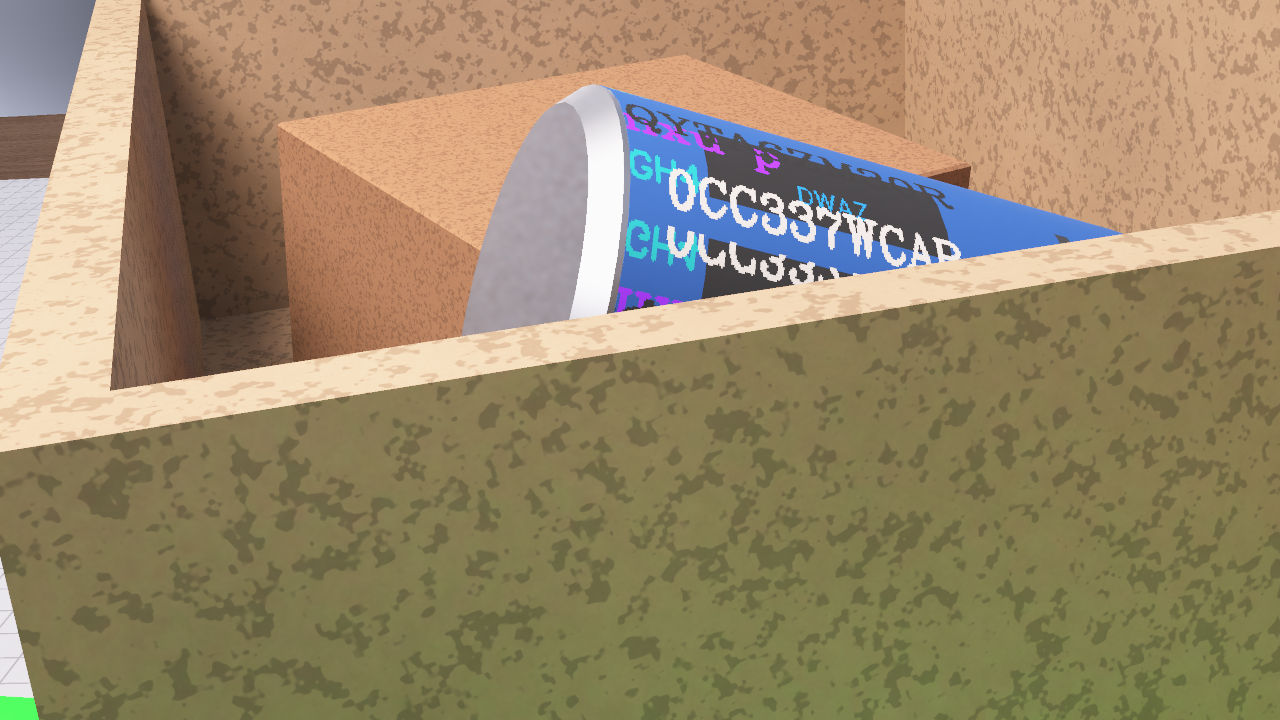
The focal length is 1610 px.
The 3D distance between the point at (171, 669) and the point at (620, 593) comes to 2 in.
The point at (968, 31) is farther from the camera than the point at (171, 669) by 14 in.
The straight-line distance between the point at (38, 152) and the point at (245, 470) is 181 in.
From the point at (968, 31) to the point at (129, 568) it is 17 in.
